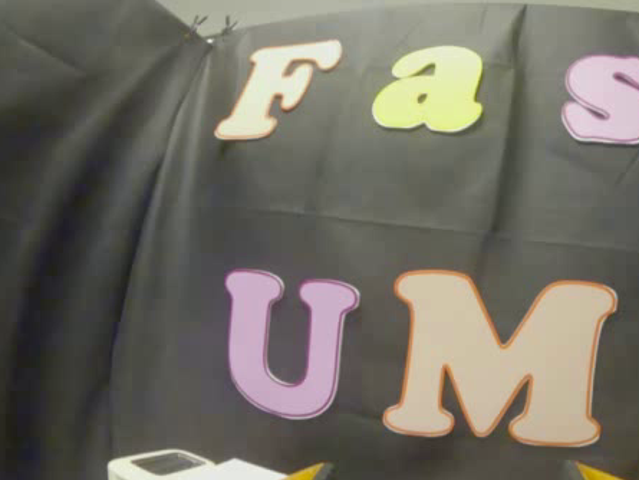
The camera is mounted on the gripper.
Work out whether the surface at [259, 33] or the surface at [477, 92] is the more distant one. the surface at [259, 33]
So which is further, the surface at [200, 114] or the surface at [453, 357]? the surface at [200, 114]
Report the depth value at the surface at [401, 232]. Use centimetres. 81.5 centimetres
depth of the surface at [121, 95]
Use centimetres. 110.6 centimetres
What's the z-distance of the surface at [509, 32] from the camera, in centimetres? 82.4 centimetres
